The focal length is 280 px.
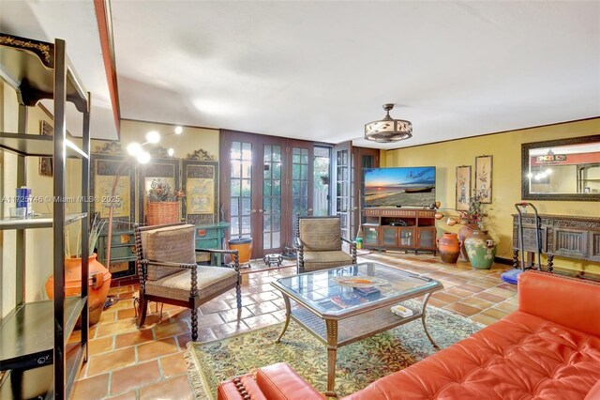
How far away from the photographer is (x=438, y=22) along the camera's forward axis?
1723mm

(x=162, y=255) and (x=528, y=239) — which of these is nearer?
(x=162, y=255)

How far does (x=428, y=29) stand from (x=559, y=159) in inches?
152

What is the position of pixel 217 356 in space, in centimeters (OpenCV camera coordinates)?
(-60, 115, 206)

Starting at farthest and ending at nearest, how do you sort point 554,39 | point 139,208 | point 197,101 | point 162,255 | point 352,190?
point 352,190 → point 139,208 → point 197,101 → point 162,255 → point 554,39

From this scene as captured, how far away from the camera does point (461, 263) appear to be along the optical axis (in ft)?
16.0

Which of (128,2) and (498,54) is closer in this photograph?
(128,2)

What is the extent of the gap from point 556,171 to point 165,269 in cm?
542

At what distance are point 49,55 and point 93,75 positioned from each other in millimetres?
664

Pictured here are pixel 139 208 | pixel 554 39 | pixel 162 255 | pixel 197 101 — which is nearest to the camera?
pixel 554 39

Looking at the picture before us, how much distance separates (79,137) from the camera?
3.53m

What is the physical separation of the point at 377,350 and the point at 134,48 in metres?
2.86

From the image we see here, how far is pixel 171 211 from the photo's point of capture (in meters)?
3.80

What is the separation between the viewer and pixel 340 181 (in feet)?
18.8

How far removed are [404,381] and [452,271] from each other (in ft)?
12.1

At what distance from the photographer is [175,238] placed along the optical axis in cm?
269

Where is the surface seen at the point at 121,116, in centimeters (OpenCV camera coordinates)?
(-241, -112, 377)

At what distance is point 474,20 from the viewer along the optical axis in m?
1.71

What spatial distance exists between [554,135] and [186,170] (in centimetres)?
558

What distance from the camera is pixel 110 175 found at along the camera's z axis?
377cm

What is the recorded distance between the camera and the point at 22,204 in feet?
4.65

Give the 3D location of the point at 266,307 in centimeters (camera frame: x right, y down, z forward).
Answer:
(-35, 113, 295)

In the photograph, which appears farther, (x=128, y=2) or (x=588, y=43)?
(x=588, y=43)
